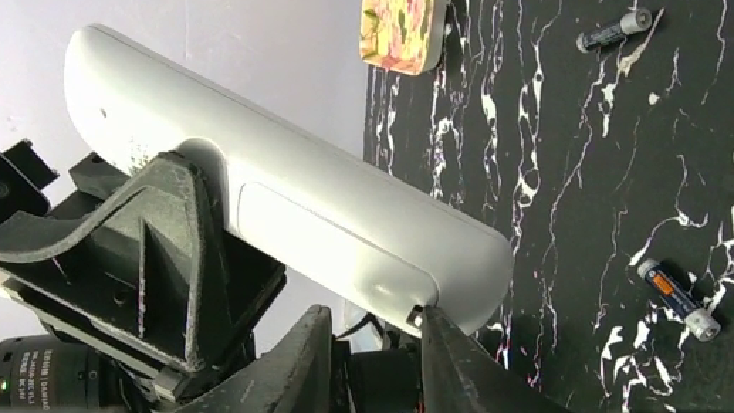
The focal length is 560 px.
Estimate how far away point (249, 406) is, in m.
0.081
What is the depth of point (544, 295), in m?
0.343
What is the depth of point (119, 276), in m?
0.203
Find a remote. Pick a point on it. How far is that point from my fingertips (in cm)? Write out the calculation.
Where the fingertips would meet: at (378, 321), depth ≈ 14.9 cm
Remote: at (281, 186), depth ≈ 14.4 cm
Ahead = object depth - fingertip depth = 14.4 - 14.9 = -0.5 cm
Right of the fingertips ≈ -2.5 cm
Down from the fingertips ≈ -3.5 cm
Total distance = √(ahead² + right² + down²) = √((-0.5)² + (-2.5)² + (-3.5)²) = 4.3 cm
